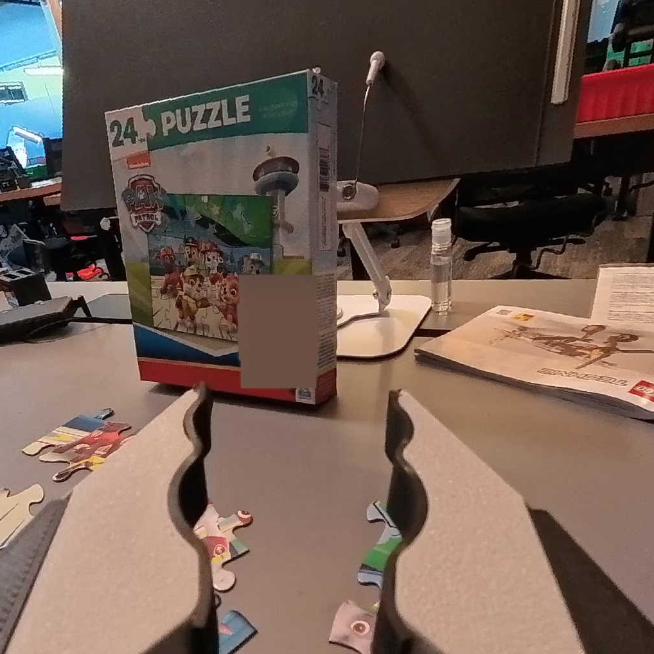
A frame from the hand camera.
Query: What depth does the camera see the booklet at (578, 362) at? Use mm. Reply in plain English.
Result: Roughly 398mm from the viewpoint.
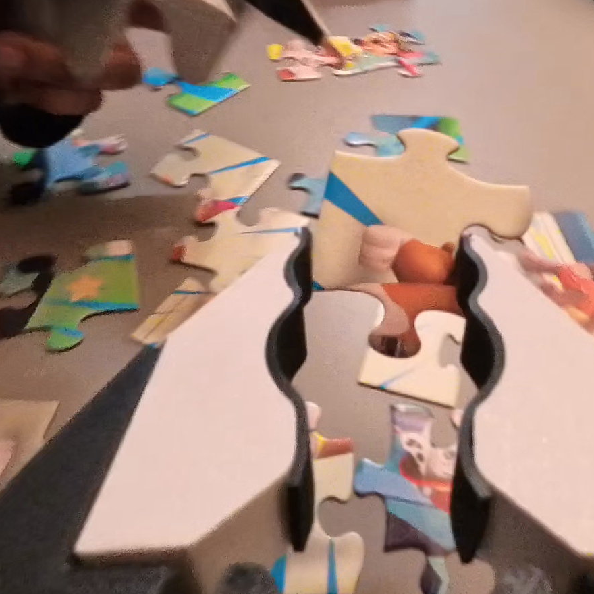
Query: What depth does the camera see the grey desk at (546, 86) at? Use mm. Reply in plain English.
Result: Roughly 359mm from the viewpoint.
